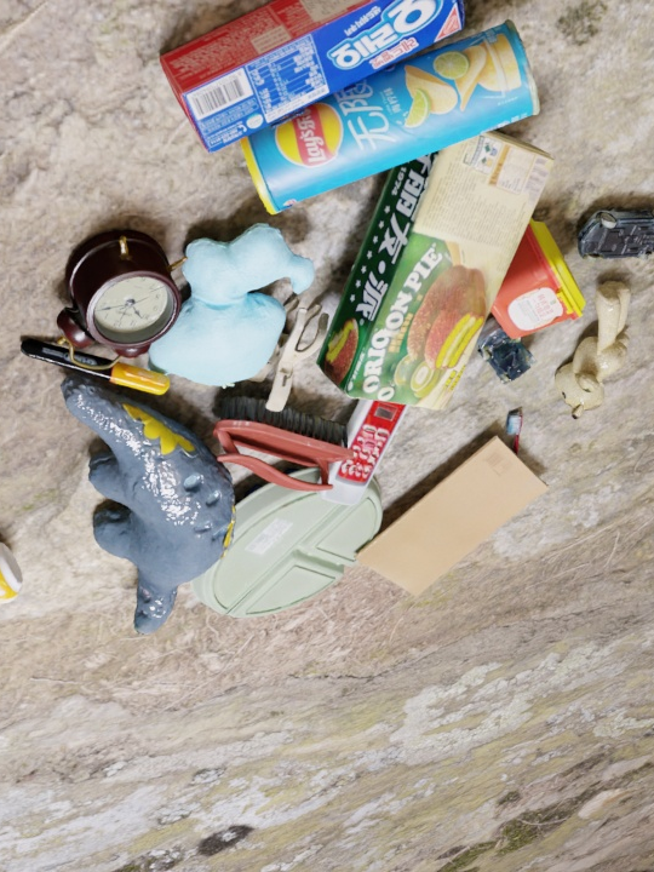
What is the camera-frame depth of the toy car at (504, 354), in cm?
111.9
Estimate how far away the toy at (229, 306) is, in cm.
92.2
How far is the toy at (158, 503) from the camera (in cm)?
103.9
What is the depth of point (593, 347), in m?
1.131
